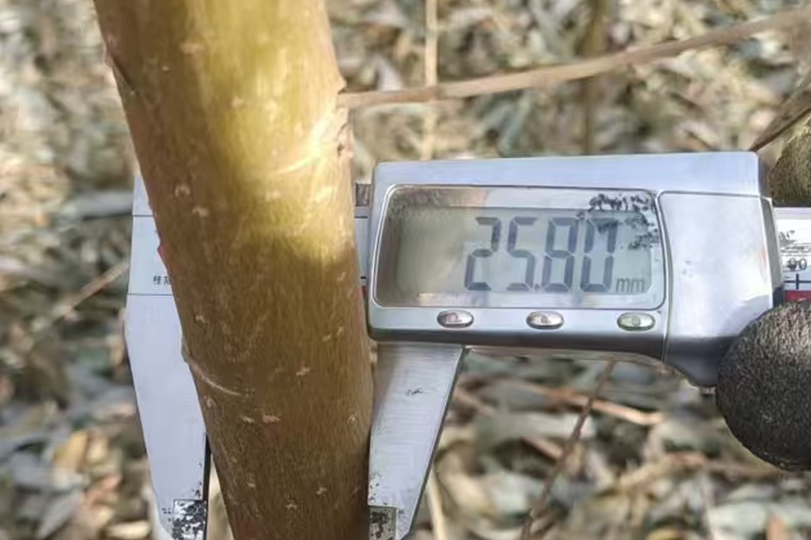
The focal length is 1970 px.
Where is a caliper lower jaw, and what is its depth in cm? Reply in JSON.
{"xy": [405, 433], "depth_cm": 25.9}
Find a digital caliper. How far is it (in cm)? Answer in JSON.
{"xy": [580, 292], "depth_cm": 28.5}
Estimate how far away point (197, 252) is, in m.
0.21
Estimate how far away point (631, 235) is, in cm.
29.0
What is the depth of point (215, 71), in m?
0.20
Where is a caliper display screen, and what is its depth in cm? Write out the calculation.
Location: (521, 251)
Opposite edges: (382, 247), (662, 251)
Apparent span = sqrt((662 - 382)^2 + (251 - 247)^2) = 280 px
True span ≈ 4.0 cm
Distance = focal length * true span / apparent span = 1970 * 4.0 / 280 = 28.1 cm
